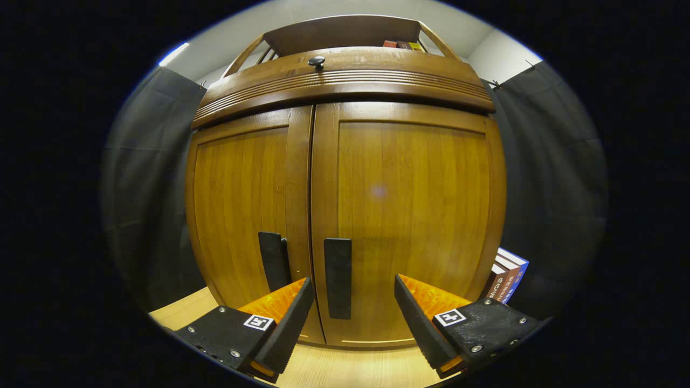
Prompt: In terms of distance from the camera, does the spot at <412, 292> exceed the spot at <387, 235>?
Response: no

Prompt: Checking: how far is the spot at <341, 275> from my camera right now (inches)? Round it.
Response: Approximately 8 in.

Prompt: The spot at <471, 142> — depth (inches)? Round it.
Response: The depth is 7 in.

